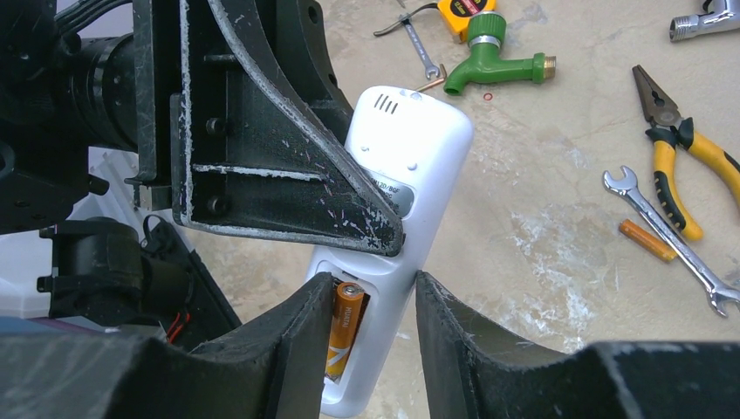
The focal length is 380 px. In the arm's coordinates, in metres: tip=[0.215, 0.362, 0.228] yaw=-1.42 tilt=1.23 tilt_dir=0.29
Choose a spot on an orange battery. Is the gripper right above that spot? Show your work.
Orange battery: pixel (347, 303)
Where the gripper would land: (372, 281)
Gap right in the image ≈ -0.007 m
Gap up in the image ≈ -0.009 m
Image right, in the arm's axes = (cos(yaw), sin(yaw)) = (cos(-1.42), sin(-1.42)) = (0.150, -0.989)
Image up, in the arm's axes = (-sin(yaw), cos(yaw)) = (0.989, 0.150)
Move = gap right · image right + gap up · image up = -0.007 · (0.150, -0.989) + (-0.009) · (0.989, 0.150) = (-0.010, 0.006) m
Goal = tip + move = (0.215, 0.362) + (-0.010, 0.006) = (0.205, 0.368) m
Distance to move = √((-0.010)² + 0.006²) = 0.012 m
Lined up (within 0.02 m)? 0.012 < 0.02, so yes
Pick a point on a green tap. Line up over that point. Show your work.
Green tap: pixel (484, 69)
Where the gripper would land: (372, 281)
Gap right in the image ≈ 0.049 m
Gap up in the image ≈ 0.243 m
Image right, in the arm's axes = (cos(yaw), sin(yaw)) = (cos(-1.42), sin(-1.42)) = (0.150, -0.989)
Image up, in the arm's axes = (-sin(yaw), cos(yaw)) = (0.989, 0.150)
Move = gap right · image right + gap up · image up = 0.049 · (0.150, -0.989) + 0.243 · (0.989, 0.150) = (0.248, -0.012) m
Goal = tip + move = (0.215, 0.362) + (0.248, -0.012) = (0.463, 0.350) m
Distance to move = √(0.248² + (-0.012)²) = 0.248 m
Lined up to begin with (within 0.02 m)? 0.248 ≥ 0.02, so no
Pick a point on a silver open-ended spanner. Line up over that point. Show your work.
Silver open-ended spanner: pixel (720, 292)
Where the gripper would land: (372, 281)
Gap right in the image ≈ 0.187 m
Gap up in the image ≈ 0.017 m (measured in the arm's xy plane; from this camera angle, the point appears below the landing spot)
Image right, in the arm's axes = (cos(yaw), sin(yaw)) = (cos(-1.42), sin(-1.42)) = (0.150, -0.989)
Image up, in the arm's axes = (-sin(yaw), cos(yaw)) = (0.989, 0.150)
Move = gap right · image right + gap up · image up = 0.187 · (0.150, -0.989) + 0.017 · (0.989, 0.150) = (0.045, -0.182) m
Goal = tip + move = (0.215, 0.362) + (0.045, -0.182) = (0.260, 0.180) m
Distance to move = √(0.045² + (-0.182)²) = 0.187 m
Lined up to begin with (within 0.02 m)? 0.187 ≥ 0.02, so no
